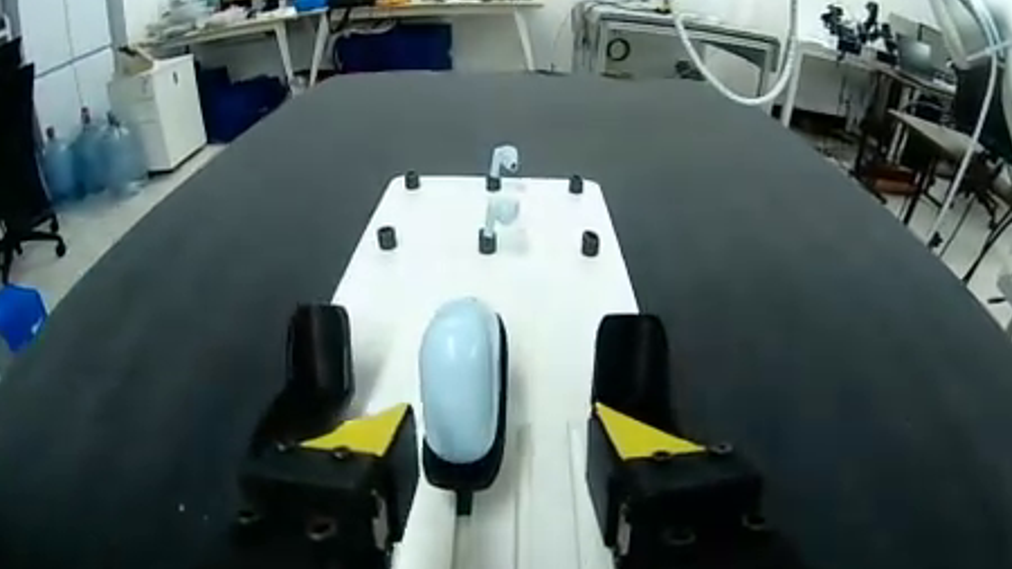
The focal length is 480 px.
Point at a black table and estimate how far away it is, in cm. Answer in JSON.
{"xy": [163, 340], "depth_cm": 20.9}
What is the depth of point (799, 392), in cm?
19.1
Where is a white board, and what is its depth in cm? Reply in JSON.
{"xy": [534, 509], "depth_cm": 14.4}
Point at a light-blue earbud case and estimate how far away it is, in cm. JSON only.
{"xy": [459, 374], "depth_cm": 13.4}
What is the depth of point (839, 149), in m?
2.754
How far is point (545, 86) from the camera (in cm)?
64.9
